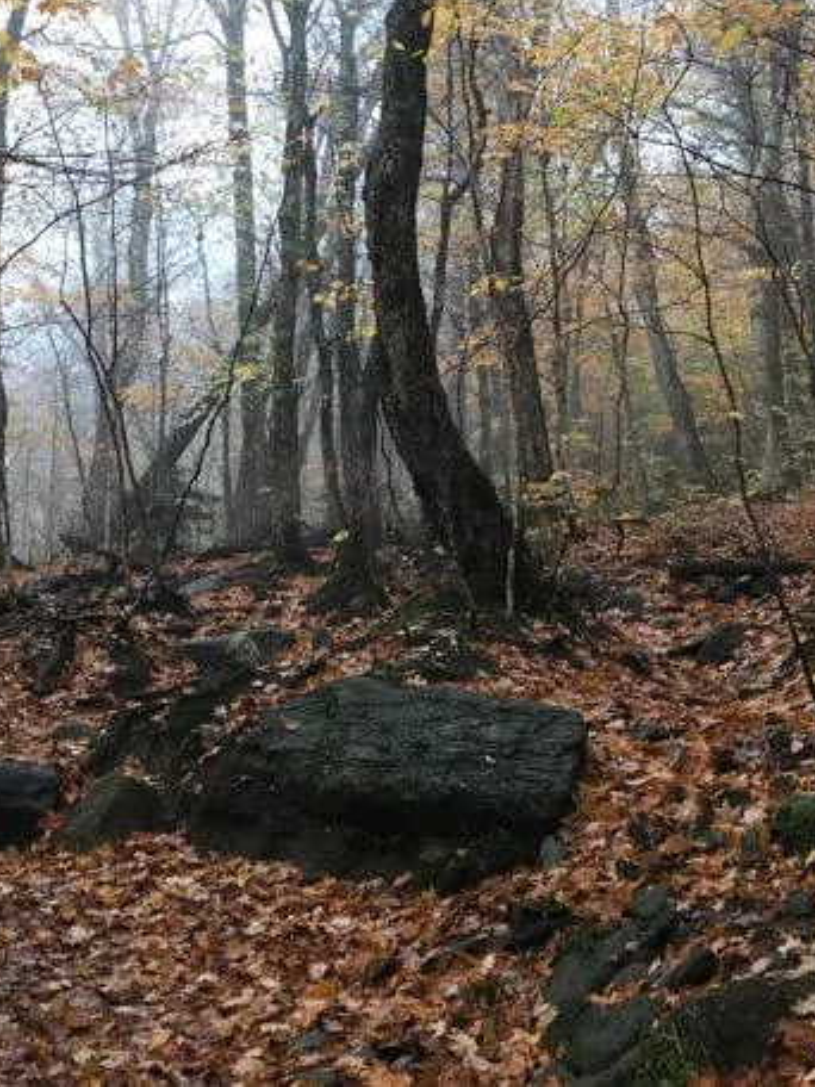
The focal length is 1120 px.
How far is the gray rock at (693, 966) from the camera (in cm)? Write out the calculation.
Endpoints: (668, 990), (714, 952)
Actual size ≈ 22.9 cm
Size in pixels = sqrt((714 - 668)^2 + (990 - 952)^2) = 60 px
Depth = focal length * actual size / size in pixels = 1120 * 22.9 / 60 = 427.5 cm
